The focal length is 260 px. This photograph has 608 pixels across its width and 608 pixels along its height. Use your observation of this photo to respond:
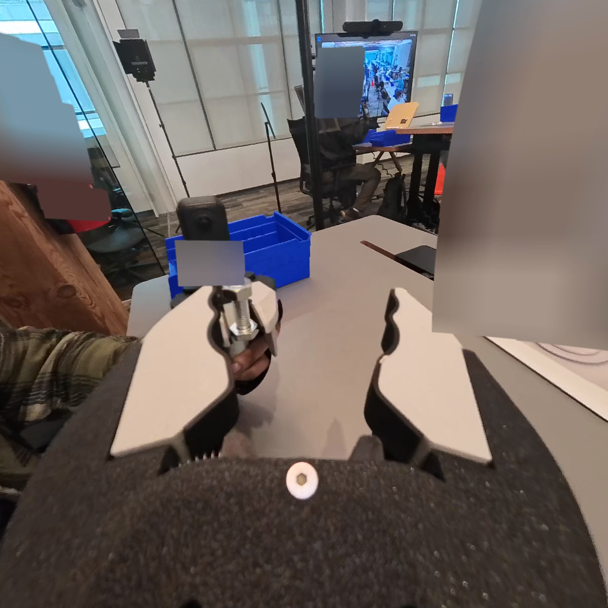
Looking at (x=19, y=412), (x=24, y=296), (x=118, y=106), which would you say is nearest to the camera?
(x=19, y=412)

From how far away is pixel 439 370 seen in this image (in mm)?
78

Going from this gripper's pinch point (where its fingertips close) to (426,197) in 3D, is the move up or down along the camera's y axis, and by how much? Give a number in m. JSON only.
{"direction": "up", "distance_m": 0.987}

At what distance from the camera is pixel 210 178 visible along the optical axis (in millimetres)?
4498

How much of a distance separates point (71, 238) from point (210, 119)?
463.9cm

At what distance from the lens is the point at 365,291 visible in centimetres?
51.2

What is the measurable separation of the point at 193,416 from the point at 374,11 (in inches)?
266.47

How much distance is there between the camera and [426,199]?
239.2 cm

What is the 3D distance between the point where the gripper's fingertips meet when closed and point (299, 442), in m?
0.220

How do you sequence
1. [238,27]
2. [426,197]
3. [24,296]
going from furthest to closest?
[238,27] > [426,197] > [24,296]

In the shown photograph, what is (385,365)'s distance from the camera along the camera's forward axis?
0.079m

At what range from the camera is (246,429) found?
307mm

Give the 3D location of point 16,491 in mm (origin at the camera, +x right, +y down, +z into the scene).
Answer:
(-278, 181, 247)

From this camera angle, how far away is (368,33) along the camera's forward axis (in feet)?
11.054

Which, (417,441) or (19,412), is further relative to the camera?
(19,412)

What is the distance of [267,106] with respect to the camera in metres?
4.433

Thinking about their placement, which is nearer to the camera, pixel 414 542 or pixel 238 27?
pixel 414 542

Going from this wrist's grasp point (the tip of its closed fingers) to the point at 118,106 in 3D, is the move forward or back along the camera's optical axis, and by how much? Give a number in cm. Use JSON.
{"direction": "forward", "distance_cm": 333.0}

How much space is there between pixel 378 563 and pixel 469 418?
41mm

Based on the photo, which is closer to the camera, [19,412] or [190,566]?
[190,566]

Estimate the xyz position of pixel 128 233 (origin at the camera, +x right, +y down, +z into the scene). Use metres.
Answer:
(-1.505, -0.603, 2.183)

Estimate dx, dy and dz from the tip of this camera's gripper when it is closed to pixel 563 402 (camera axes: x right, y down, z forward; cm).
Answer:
(29.6, 12.1, 14.8)

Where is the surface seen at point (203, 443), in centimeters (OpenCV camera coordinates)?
(-2.6, 3.6, 6.7)

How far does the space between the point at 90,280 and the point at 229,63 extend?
4.957 metres

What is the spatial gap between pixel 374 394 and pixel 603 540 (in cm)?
29.8

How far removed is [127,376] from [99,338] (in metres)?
0.369

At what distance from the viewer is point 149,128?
3.765 metres
